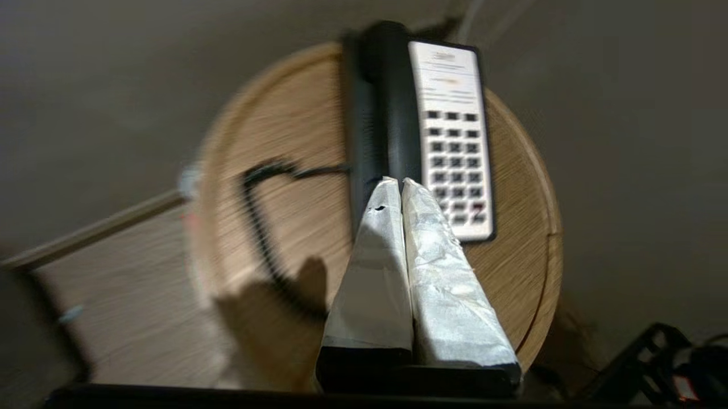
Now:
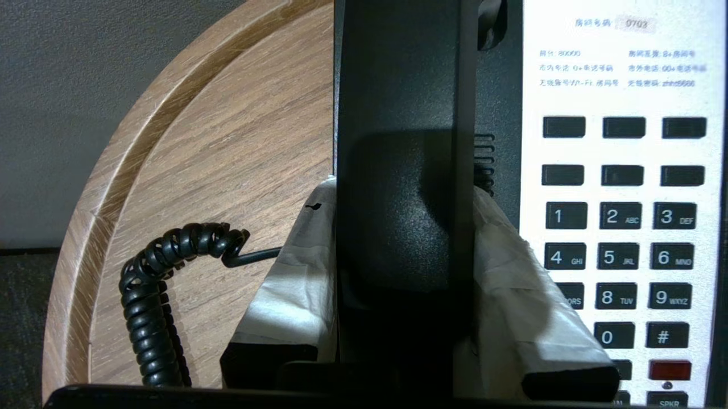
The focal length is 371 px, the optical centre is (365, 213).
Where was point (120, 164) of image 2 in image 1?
[225, 127]
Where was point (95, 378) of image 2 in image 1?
[213, 239]
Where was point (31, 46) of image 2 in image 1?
[119, 67]
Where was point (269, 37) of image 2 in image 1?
[300, 74]
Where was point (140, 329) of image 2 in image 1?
[248, 205]
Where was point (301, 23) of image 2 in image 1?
[316, 70]
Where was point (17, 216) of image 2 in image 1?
out of view
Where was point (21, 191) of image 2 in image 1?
[12, 184]
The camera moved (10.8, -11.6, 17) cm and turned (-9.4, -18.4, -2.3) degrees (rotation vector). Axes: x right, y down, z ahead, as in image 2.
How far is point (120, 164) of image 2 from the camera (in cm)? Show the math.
In image 1: (225, 127)
Lens distortion: small
Corrected for the turn = (225, 127) rotated by (9.4, 18.4, 2.3) degrees = (351, 64)
Shift in x = 351 − 120 = 231 px
Pixels from centre = 351 − 365 = -14 px
Depth = (focal length × move right − pixels from centre × move ahead) ÷ shift = (371 × 10.8 − (-14) × 17) ÷ 231 = (4006.8 − (-238)) ÷ 231 = 4244.8 ÷ 231 = 18.4 cm
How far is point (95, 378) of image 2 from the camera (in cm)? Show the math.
In image 1: (213, 239)
Lens distortion: small
Corrected for the turn = (213, 239) rotated by (9.4, 18.4, 2.3) degrees = (340, 174)
Shift in x = 340 − 95 = 245 px
Pixels from centre = 340 − 365 = -25 px
Depth = (focal length × move right − pixels from centre × move ahead) ÷ shift = (371 × 10.8 − (-25) × 17) ÷ 245 = (4006.8 − (-425)) ÷ 245 = 4431.8 ÷ 245 = 18.1 cm
